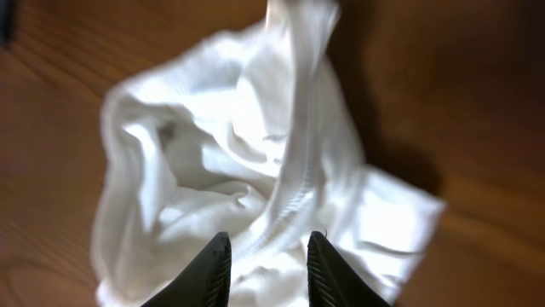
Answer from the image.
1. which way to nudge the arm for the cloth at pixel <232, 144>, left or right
left
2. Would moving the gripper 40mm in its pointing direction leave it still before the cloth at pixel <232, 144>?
yep
